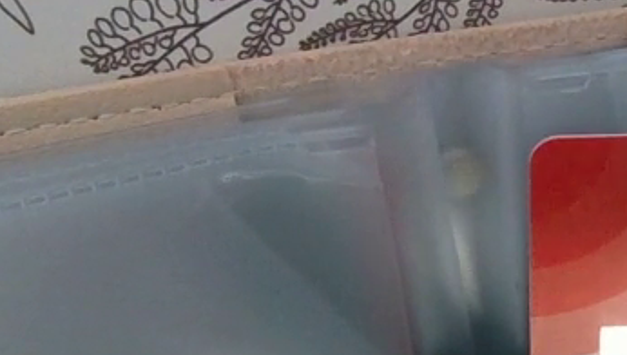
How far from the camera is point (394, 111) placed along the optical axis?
8.5cm

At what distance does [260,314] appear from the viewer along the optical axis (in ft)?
0.307

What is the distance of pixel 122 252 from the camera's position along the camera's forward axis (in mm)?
92

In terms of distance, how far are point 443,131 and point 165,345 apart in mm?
40

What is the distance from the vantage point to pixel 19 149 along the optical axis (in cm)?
8.8

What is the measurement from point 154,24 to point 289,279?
32 mm

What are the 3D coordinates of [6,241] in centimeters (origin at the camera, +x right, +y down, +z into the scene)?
(-3.2, 0.7, 9.1)

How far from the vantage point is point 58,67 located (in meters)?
0.086

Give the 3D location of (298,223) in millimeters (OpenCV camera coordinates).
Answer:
(-1, 5, 90)

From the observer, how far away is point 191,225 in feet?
0.296

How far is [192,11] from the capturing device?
8.4 cm

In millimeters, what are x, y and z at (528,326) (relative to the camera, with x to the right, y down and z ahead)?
(25, 18, 91)

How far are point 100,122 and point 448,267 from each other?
0.041 m

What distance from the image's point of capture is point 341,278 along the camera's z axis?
3.62 inches

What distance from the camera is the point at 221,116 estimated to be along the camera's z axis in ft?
0.282

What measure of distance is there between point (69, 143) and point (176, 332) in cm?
2.4

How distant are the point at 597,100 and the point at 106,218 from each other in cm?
5.5
